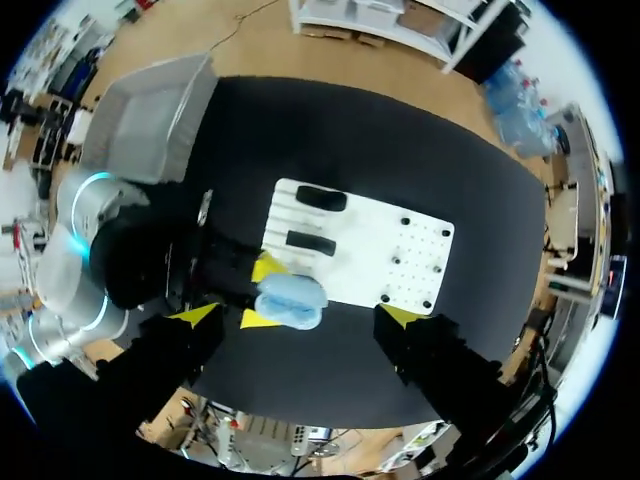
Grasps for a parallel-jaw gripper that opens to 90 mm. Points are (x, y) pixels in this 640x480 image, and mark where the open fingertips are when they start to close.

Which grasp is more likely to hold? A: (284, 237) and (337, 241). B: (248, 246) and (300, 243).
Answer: A

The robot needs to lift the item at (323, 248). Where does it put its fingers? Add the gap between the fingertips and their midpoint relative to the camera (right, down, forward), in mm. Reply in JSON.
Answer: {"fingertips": [[281, 236], [340, 248]], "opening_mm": 84, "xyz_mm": [5, 13, 293]}

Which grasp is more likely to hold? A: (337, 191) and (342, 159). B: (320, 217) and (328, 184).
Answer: B

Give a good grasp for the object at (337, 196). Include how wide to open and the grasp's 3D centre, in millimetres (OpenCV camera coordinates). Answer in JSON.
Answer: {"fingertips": [[317, 217], [323, 184]], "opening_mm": 47, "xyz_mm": [18, -46, 290]}

